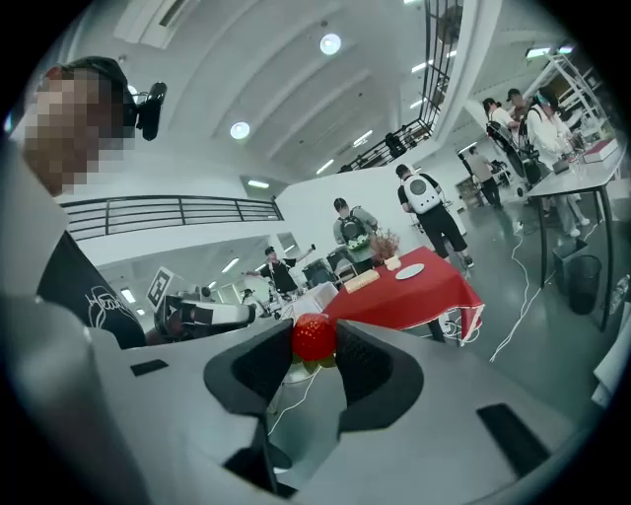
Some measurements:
Give a pixel on the red strawberry, and its distance along the optical axis in feet.
[314, 337], 0.3 feet
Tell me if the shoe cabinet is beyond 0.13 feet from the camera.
I don't see any shoe cabinet in this image.
Give the depth of point [310, 113] relative to the camera. Answer in feet. Reply in plain English.
The depth of point [310, 113] is 14.6 feet.
